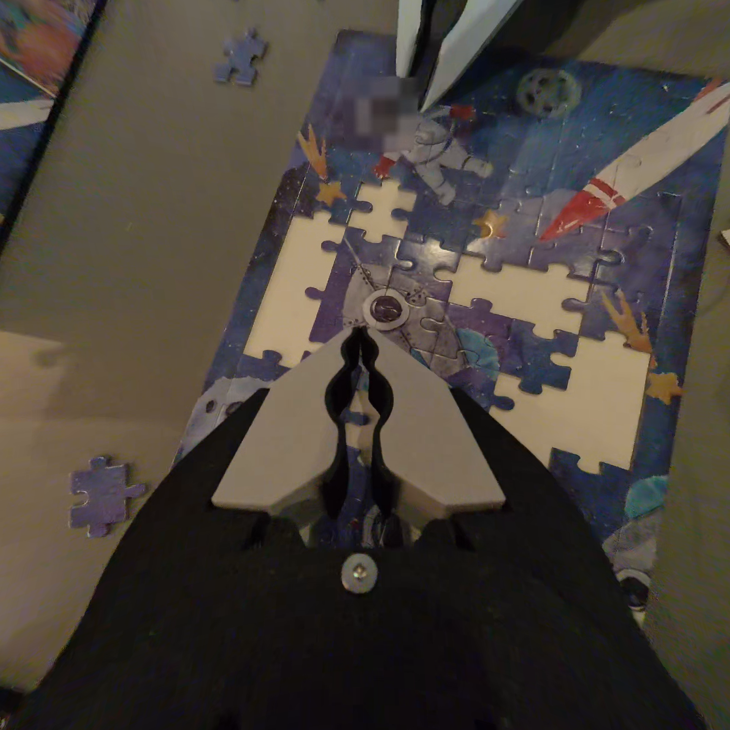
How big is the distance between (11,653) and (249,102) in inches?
12.36

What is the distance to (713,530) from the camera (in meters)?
0.13

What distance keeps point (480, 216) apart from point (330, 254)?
8.0 centimetres

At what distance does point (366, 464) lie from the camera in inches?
5.67

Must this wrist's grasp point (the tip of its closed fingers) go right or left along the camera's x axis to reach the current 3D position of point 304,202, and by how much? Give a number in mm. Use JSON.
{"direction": "left", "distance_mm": 34}

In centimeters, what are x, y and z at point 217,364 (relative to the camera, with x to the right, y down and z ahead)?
(-7.7, 0.0, 16.0)

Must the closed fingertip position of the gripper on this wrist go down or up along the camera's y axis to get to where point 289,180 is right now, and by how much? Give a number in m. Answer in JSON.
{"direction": "up", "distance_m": 0.090}

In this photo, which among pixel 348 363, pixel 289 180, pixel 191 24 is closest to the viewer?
pixel 348 363

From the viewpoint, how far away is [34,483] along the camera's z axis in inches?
6.23

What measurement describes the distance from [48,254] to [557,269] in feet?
0.93

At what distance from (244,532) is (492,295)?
143 mm

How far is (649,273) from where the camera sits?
0.478 feet

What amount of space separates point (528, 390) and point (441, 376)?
0.130 feet

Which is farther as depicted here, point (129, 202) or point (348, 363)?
point (129, 202)

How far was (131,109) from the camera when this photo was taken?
0.19 meters

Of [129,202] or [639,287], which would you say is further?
[129,202]

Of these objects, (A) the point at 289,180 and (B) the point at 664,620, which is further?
(A) the point at 289,180

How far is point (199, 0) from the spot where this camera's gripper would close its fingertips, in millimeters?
256

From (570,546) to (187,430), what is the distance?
0.16 m

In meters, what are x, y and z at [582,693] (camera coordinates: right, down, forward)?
(0.028, 0.042, 0.039)

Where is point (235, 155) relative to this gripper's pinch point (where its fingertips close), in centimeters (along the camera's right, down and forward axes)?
(-7.6, -10.9, 2.7)

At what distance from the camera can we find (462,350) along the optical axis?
14.9cm

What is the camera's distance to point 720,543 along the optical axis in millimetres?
125

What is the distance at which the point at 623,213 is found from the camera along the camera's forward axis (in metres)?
0.15

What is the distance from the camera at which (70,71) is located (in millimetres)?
202

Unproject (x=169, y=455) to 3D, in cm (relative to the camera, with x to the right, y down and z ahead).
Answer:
(-9.8, 4.5, 15.4)

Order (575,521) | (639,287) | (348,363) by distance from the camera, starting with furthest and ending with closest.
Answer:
(639,287) → (348,363) → (575,521)
